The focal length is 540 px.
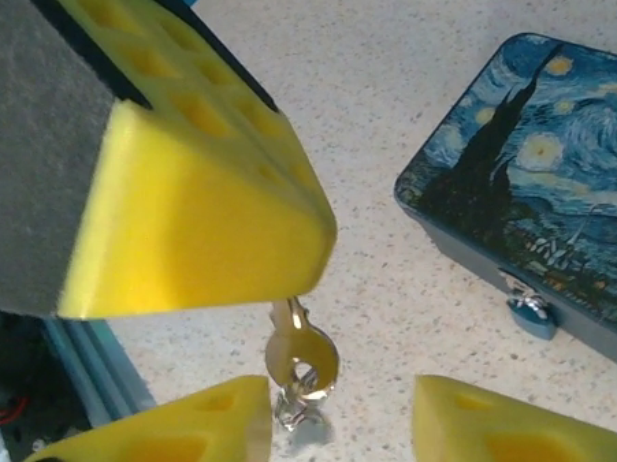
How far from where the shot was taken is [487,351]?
310mm

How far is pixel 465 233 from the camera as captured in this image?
267 mm

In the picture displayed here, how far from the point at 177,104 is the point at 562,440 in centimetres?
7.2

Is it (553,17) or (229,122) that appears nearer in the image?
(229,122)

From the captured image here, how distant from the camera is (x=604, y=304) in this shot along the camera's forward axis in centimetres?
22.2

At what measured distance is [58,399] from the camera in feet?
1.491

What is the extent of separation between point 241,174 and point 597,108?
24.5 cm

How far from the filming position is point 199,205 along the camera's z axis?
76 mm

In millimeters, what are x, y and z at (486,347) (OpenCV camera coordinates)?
(104, 68, 312)

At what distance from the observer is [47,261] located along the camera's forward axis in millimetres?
78

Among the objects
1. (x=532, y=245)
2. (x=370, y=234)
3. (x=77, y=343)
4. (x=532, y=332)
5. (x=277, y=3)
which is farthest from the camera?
(x=277, y=3)

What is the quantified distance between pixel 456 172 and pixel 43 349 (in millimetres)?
399

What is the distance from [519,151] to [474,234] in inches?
2.02

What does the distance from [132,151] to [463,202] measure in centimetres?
23.0

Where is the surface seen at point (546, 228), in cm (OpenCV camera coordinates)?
(11.2, -0.1, 24.7)

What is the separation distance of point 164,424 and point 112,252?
25 millimetres

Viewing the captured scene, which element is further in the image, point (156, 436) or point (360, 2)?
point (360, 2)

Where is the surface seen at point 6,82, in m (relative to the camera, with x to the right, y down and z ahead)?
(-0.041, -0.020, 0.074)

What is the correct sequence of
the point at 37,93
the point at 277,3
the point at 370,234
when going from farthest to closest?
the point at 277,3, the point at 370,234, the point at 37,93

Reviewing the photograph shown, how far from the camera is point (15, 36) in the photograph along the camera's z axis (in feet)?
0.236

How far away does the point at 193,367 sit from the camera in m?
0.412

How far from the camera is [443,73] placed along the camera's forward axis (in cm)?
41.7

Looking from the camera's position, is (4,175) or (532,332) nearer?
(4,175)
